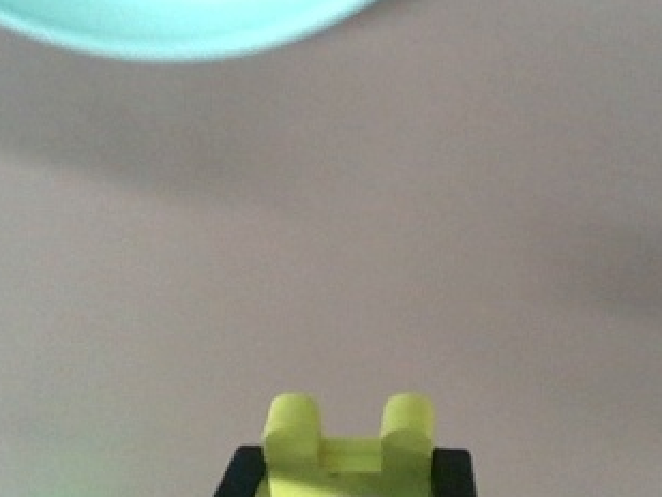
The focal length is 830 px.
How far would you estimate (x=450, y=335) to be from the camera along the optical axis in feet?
0.95

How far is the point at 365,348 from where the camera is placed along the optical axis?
11.85 inches

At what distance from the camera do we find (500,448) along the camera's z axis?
12.58 inches

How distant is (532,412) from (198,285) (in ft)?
0.43

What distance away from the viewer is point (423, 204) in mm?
260

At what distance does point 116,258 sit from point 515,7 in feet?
0.54

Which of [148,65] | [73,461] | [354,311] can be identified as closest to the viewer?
[148,65]

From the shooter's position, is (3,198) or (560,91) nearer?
(560,91)

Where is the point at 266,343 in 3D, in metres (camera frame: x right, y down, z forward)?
(-0.023, 0.035, 0.310)

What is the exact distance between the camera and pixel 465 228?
0.859 ft

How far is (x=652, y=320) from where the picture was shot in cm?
26.9

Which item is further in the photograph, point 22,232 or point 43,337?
point 43,337

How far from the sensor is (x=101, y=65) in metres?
0.25

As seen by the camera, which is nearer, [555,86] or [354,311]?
[555,86]

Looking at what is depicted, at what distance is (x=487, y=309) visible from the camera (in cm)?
28.0

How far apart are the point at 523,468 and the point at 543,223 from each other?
0.12 m

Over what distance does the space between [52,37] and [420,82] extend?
9.9 centimetres

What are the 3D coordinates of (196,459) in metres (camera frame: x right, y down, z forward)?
(-0.056, 0.088, 0.359)

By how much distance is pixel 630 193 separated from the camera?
9.54 inches

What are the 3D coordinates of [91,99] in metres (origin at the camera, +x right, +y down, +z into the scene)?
(-0.074, -0.046, 0.262)

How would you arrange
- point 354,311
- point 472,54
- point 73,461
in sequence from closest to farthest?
1. point 472,54
2. point 354,311
3. point 73,461

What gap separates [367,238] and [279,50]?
69 mm

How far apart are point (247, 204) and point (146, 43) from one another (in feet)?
0.24
